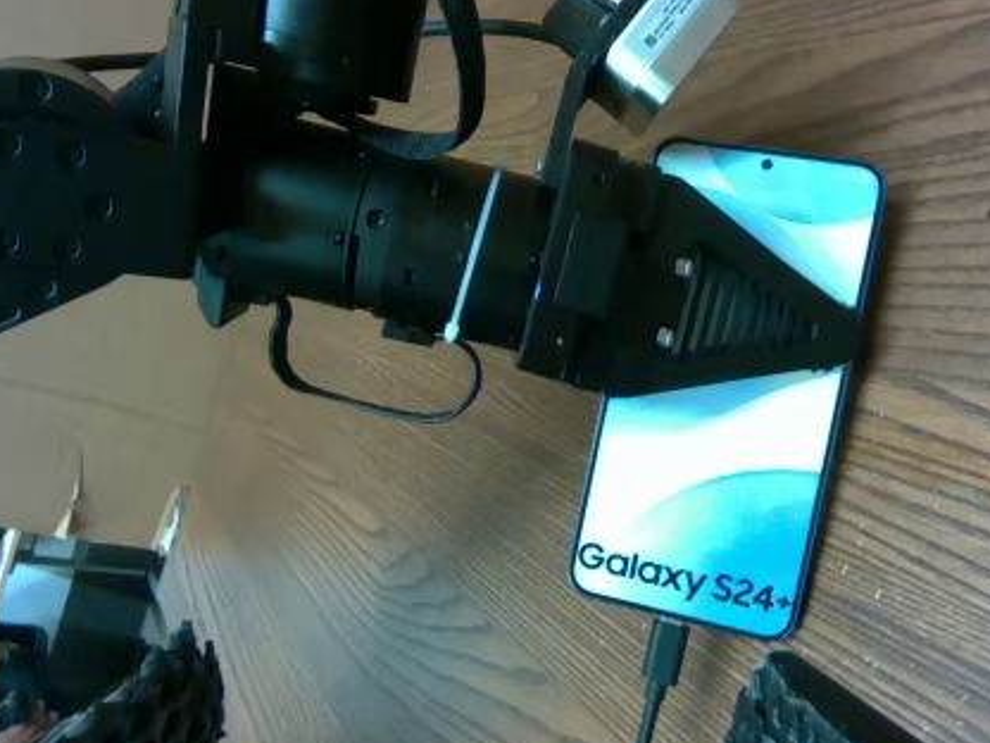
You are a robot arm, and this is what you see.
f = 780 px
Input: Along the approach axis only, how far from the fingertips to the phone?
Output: 156 mm
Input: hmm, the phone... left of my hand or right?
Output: right
